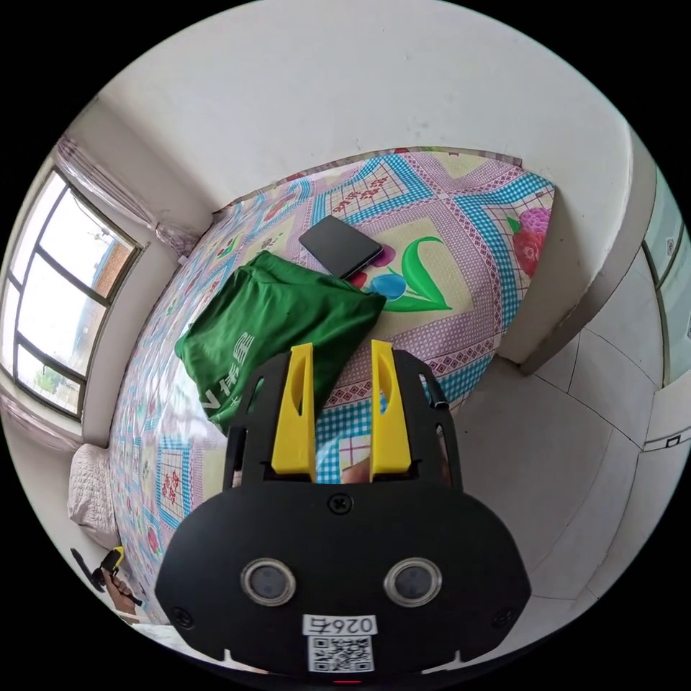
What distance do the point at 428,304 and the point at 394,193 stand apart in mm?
285

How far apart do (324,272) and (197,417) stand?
0.386m

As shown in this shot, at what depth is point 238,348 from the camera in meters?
0.298

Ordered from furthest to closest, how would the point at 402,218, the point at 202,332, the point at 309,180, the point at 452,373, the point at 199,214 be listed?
the point at 199,214 → the point at 309,180 → the point at 202,332 → the point at 402,218 → the point at 452,373

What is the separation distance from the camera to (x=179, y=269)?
1341mm

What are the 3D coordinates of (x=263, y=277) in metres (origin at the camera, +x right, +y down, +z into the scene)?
(-0.157, -0.134, 0.349)

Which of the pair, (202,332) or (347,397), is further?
(202,332)

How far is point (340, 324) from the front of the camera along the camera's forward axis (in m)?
0.243

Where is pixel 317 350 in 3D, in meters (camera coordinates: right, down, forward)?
(-0.036, 0.001, 0.238)

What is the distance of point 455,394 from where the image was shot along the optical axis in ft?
0.744

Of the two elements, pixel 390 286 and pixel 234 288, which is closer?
pixel 390 286

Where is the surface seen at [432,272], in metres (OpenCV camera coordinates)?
(0.116, -0.104, 0.251)

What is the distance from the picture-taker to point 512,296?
0.239m

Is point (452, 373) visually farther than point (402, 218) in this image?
No

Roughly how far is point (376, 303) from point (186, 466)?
1.610 feet

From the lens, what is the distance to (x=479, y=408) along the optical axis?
800 mm

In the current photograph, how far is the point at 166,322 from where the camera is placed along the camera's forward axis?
80.3 cm

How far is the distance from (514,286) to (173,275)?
2.300 metres

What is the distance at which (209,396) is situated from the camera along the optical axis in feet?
0.928

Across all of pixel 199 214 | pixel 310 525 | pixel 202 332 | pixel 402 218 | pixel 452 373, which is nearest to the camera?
pixel 310 525

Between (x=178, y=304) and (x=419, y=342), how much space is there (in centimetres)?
108.0

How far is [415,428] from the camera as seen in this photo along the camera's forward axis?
0.232ft

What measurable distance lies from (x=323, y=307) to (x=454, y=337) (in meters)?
0.165
